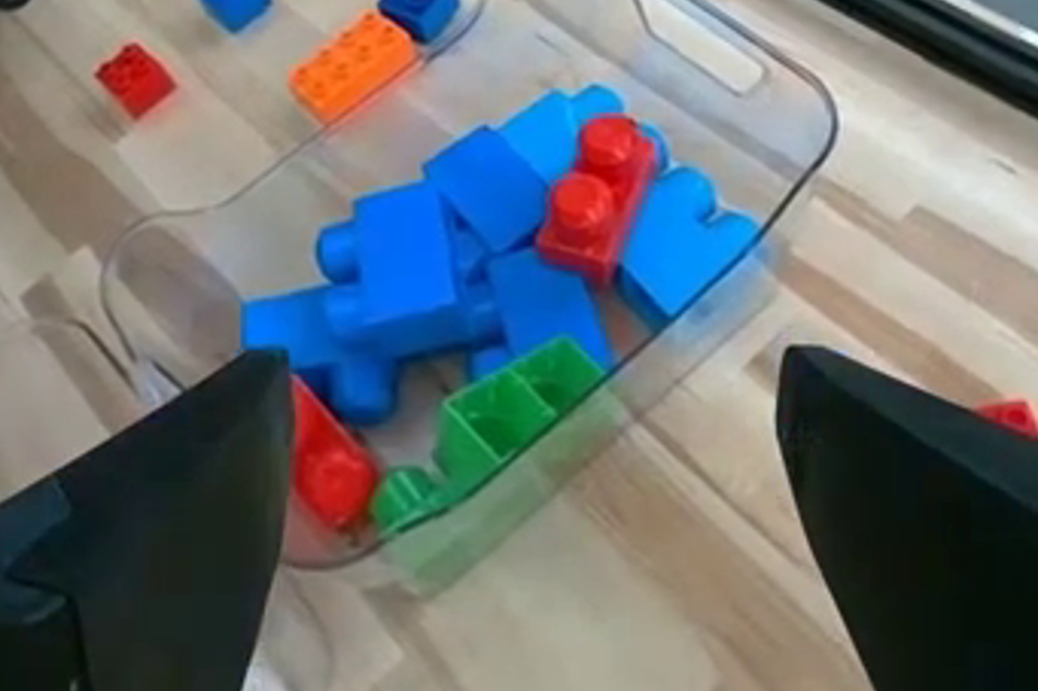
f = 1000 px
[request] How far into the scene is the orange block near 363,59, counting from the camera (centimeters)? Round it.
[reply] 54 centimeters.
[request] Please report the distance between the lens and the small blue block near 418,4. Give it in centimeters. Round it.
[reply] 55 centimeters.
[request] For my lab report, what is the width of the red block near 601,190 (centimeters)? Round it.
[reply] 3 centimeters.
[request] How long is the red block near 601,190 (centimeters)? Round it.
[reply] 7 centimeters.
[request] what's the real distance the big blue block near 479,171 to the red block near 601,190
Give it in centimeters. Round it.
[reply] 7 centimeters.
